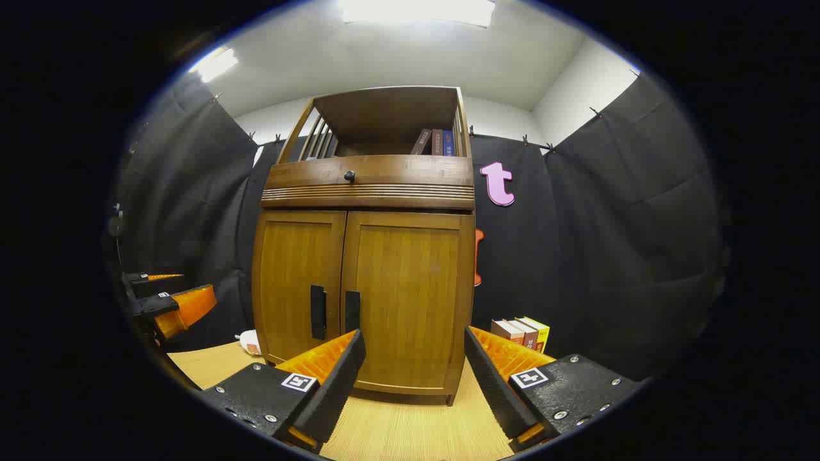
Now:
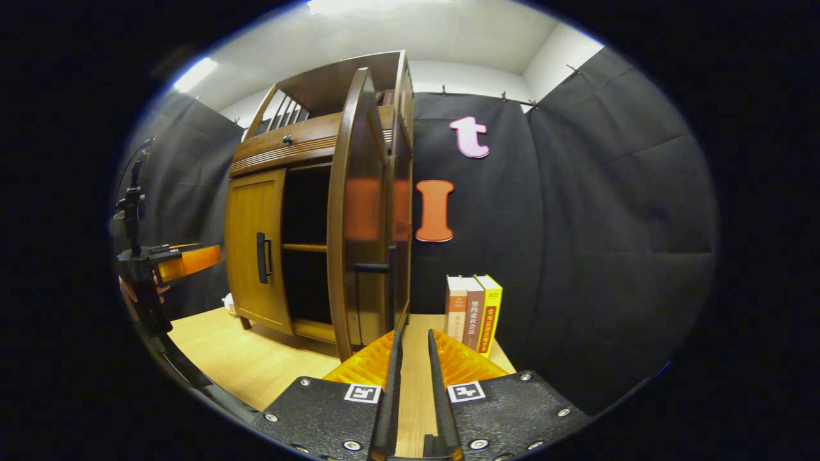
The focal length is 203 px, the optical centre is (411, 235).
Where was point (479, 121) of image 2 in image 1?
[506, 167]
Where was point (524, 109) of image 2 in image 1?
[542, 153]
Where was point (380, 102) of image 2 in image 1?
[429, 144]
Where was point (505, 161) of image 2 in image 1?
[527, 208]
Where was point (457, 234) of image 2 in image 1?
[485, 280]
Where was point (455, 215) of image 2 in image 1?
[484, 261]
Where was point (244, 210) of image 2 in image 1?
[283, 251]
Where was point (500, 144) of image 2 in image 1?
[523, 191]
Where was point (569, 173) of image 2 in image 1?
[585, 220]
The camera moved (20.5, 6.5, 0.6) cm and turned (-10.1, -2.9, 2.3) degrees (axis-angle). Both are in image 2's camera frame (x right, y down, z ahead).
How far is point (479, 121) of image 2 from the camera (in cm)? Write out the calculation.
Same point in image 1: (506, 167)
Lens distortion: too large to triangulate
Depth ~ 93.7 cm
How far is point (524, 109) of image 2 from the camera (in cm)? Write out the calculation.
Same point in image 1: (542, 153)
Lens distortion: too large to triangulate
Depth ~ 93.4 cm
